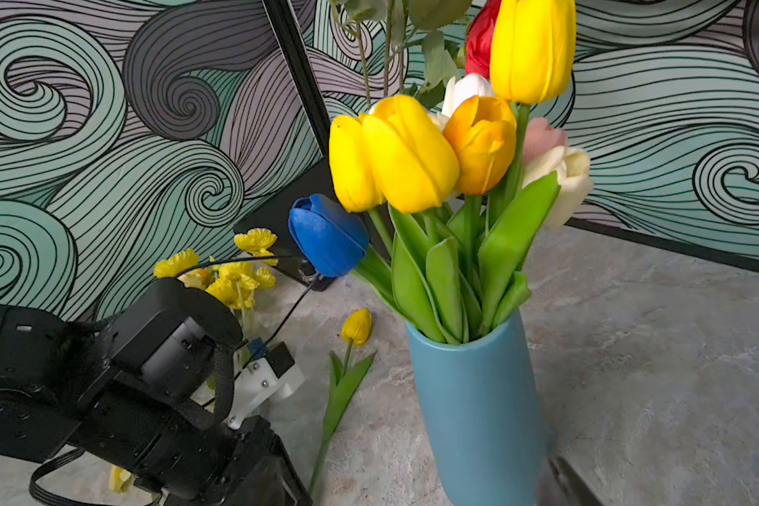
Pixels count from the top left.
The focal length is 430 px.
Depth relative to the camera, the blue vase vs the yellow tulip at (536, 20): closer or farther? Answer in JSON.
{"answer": "farther"}
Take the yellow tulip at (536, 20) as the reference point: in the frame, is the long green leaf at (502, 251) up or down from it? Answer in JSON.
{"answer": "down"}
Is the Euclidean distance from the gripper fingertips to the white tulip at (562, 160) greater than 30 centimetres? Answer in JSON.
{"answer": false}
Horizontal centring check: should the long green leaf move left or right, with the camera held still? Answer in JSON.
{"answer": "left"}
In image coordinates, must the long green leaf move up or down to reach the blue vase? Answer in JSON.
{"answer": "down"}
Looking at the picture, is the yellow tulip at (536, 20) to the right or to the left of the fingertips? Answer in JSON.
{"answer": "right"}
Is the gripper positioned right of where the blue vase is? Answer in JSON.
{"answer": false}
